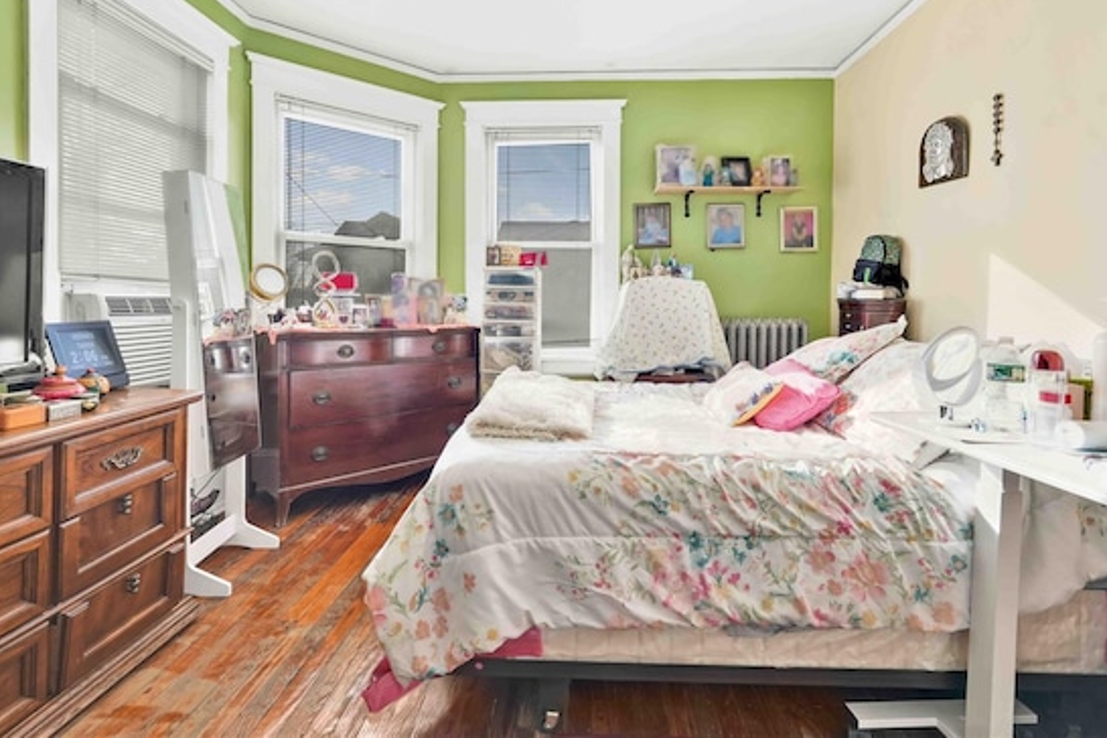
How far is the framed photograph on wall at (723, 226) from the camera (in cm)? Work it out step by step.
Opposite edges: (725, 203), (725, 249)
Physical size ≈ 31.0 cm
Apparent size = 249 - 203 = 46 px
Focal length ≈ 590 px
Depth = focal length × physical size / apparent size = 590 × 31.0 / 46 = 397.6 cm
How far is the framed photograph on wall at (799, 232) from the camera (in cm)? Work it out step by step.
Opposite edges: (799, 206), (799, 252)
Physical size ≈ 31.0 cm
Apparent size = 252 - 206 = 46 px
Depth = focal length × physical size / apparent size = 590 × 31.0 / 46 = 397.6 cm
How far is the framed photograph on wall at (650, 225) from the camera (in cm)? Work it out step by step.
Opposite edges: (652, 202), (652, 248)
Physical size ≈ 31.5 cm
Apparent size = 248 - 202 = 46 px
Depth = focal length × physical size / apparent size = 590 × 31.5 / 46 = 404.0 cm
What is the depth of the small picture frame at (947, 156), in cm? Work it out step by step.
Opposite edges: (944, 116), (944, 183)
Physical size ≈ 30.4 cm
Apparent size = 183 - 116 = 67 px
Depth = focal length × physical size / apparent size = 590 × 30.4 / 67 = 267.7 cm
